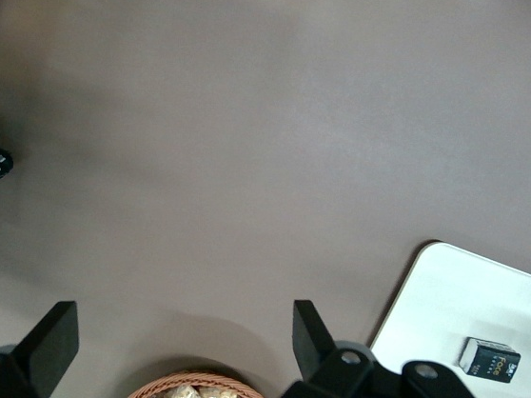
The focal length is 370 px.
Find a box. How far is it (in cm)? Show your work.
Pixel: (490, 358)
Endpoints: (485, 378), (493, 342)
Span in pixels = sqrt((493 - 485)**2 + (378 - 342)**2) = 37 px
Physical span ~ 5.3 cm
Depth = focal length * physical span / span in pixels = 370 * 5.3 / 37 = 53.0 cm
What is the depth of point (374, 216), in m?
0.518
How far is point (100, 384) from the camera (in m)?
0.565
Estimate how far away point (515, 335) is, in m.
0.551
